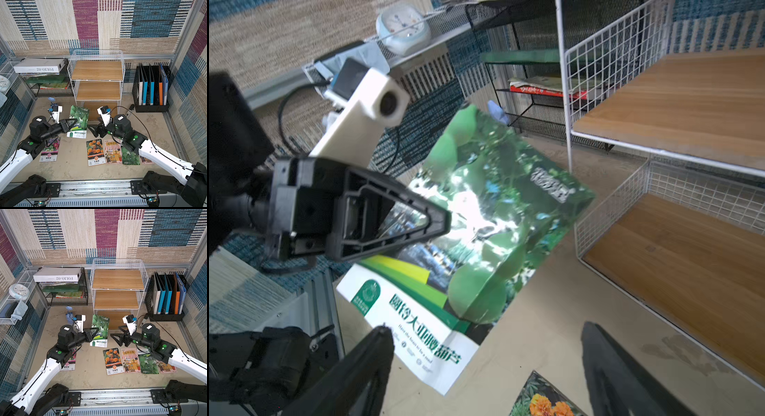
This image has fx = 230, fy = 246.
Depth estimate for the shelf seen at (x=715, y=108), please. In mm, please. Format: JSON
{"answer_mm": 207}
Depth estimate for the seed bag seen at (x=491, y=216), please. In mm, please. Format: JSON
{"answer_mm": 161}
Depth estimate for point (x=695, y=242), please. In mm, please. Format: JSON
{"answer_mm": 377}
Depth estimate for point (x=761, y=55), please. In mm, please. Format: JSON
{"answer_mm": 240}
Depth estimate for point (x=338, y=39), please. In mm, please. Format: JSON
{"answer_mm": 499}
Depth estimate for point (x=401, y=103), please. In mm, please. Format: JSON
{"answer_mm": 198}
I want the one farther from the camera, point (x=304, y=82) or point (x=703, y=279). Format: JSON
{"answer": "point (x=304, y=82)"}
